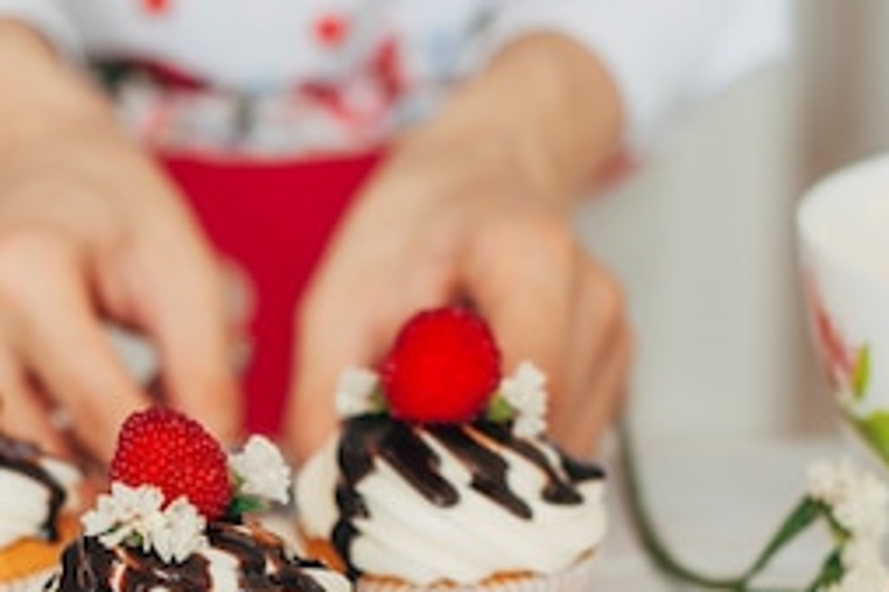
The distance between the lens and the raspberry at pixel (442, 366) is 82.4 cm.
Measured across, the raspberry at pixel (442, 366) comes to 2.6 cm.
